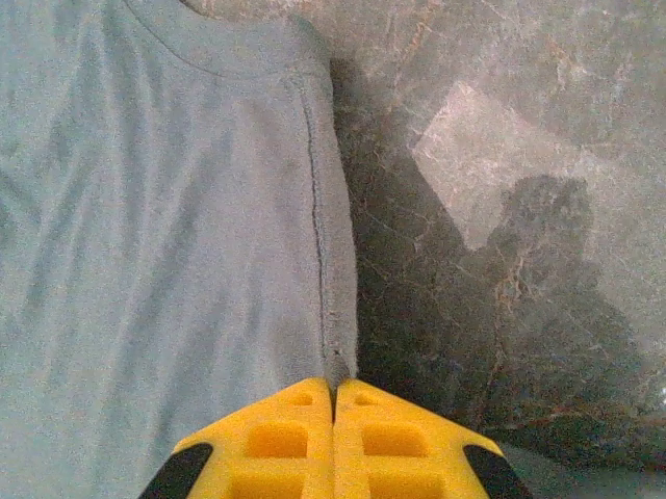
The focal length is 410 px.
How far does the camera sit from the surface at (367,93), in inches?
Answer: 7.2
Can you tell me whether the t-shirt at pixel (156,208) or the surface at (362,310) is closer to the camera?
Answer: surface at (362,310)
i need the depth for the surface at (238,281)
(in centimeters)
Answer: 22.0
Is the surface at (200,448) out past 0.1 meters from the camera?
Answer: no
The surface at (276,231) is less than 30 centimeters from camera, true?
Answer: yes
